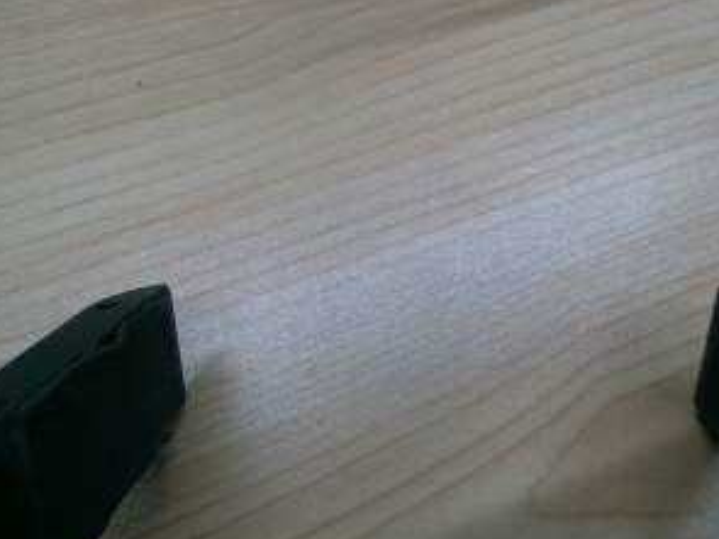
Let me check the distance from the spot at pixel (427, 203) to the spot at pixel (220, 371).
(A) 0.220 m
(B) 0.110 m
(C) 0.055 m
(C)
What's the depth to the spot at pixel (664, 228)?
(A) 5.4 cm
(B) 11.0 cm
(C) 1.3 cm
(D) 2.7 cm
(B)
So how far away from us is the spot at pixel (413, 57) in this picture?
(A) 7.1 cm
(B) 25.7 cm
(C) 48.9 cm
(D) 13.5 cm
(D)
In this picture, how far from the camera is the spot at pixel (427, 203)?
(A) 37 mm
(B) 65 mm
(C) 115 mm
(C)
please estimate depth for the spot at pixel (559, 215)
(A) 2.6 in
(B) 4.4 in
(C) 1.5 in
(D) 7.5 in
(B)
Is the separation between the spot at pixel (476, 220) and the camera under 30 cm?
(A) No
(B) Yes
(B)
